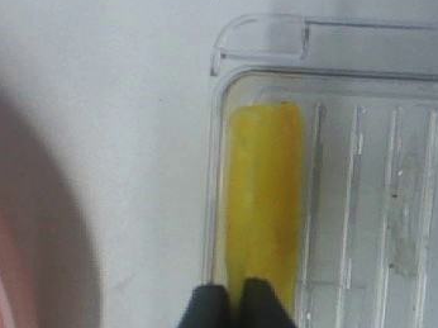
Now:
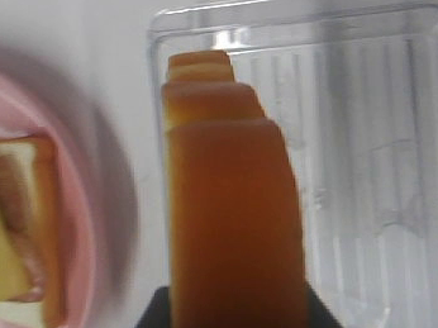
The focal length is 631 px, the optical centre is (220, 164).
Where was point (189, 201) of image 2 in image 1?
moved
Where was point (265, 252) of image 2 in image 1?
moved
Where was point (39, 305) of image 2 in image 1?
out of view
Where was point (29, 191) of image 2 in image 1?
out of view
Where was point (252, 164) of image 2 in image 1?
moved
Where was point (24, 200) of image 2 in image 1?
out of view
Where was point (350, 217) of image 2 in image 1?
out of view
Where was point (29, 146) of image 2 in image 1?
out of view
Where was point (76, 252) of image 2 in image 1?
out of view
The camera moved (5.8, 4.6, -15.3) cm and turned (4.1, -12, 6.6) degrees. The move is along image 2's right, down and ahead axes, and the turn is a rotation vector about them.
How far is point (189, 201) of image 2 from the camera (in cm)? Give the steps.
In image 1: it moved, so can't triangulate
Estimated depth: about 8.1 cm
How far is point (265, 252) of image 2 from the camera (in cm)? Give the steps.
In image 1: it moved, so can't triangulate
Estimated depth: about 8.2 cm
